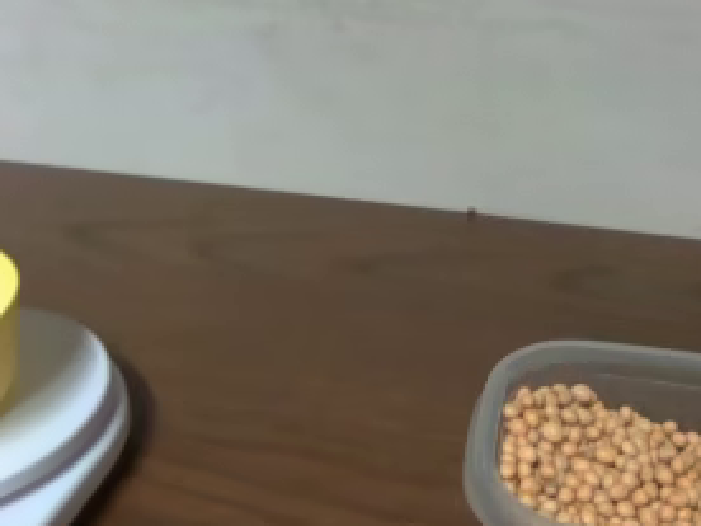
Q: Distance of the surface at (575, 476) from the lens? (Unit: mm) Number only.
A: 276
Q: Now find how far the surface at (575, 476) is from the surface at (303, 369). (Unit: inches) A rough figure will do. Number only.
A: 8
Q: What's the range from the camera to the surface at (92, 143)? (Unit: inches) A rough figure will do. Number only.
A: 27
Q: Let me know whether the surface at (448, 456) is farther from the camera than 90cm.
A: no
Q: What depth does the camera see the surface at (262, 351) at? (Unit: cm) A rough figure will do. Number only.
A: 45
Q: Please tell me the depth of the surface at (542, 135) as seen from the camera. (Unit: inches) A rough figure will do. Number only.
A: 23
